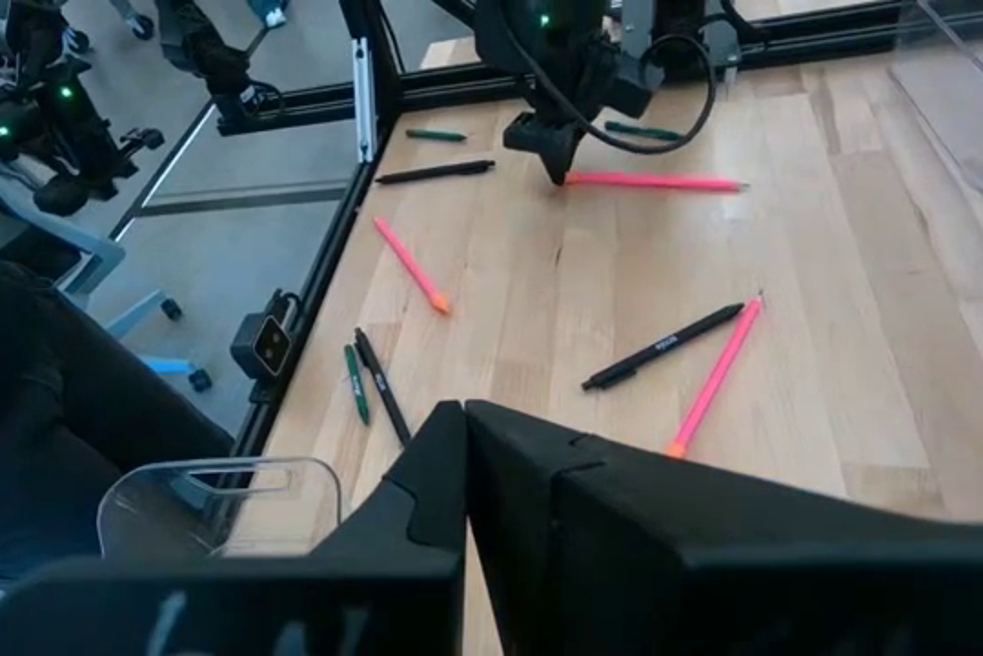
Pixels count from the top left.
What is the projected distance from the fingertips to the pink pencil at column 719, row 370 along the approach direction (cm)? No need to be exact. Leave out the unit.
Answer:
30
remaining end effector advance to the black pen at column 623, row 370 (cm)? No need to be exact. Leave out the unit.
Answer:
32
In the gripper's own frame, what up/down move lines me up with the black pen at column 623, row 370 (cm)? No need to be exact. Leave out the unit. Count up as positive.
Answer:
-14
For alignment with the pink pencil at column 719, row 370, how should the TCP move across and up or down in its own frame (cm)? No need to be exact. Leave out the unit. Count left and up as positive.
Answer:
-21, -13
